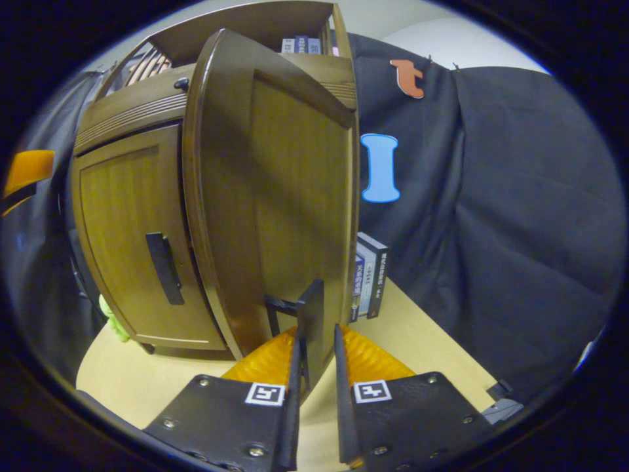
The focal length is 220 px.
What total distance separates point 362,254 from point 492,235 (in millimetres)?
624

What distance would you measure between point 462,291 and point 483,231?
36.8 cm

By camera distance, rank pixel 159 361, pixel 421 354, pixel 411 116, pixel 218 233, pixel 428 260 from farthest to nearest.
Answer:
pixel 428 260, pixel 411 116, pixel 421 354, pixel 159 361, pixel 218 233

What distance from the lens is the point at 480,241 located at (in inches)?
28.04

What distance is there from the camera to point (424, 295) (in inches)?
39.59

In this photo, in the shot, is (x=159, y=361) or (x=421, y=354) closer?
(x=159, y=361)

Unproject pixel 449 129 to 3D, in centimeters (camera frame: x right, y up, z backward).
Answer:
(59.4, 54.1, -67.6)

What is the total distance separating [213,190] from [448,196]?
3.232ft

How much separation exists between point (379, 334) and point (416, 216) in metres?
0.561

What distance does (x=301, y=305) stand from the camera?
117mm

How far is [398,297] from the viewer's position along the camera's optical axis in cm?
69.6

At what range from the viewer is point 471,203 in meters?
0.746

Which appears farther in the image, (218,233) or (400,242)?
(400,242)

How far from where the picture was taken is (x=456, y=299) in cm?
88.0

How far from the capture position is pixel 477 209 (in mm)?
712

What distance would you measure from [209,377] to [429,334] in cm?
60.9

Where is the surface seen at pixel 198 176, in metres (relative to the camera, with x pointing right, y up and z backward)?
(-0.058, 0.034, -0.090)

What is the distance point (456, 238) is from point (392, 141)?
1.991 ft

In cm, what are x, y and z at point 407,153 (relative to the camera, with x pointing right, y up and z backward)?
(37.1, 37.5, -72.2)

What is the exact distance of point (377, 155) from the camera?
70.4 cm

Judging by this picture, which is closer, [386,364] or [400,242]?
[386,364]

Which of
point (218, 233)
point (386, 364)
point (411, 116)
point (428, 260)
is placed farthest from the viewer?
point (428, 260)

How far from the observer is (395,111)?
65.3 cm
